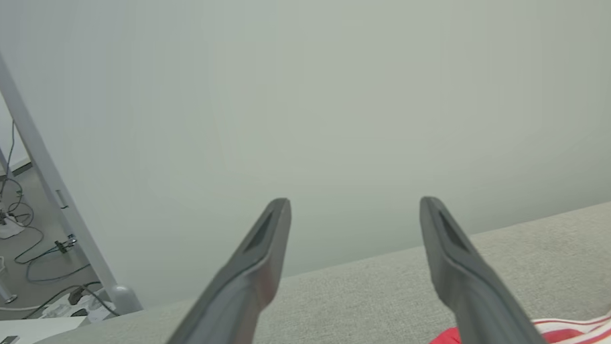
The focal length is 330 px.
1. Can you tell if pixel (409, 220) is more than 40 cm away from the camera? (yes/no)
yes
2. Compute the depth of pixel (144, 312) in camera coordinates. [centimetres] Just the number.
42.4
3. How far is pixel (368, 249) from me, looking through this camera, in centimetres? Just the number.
64.2
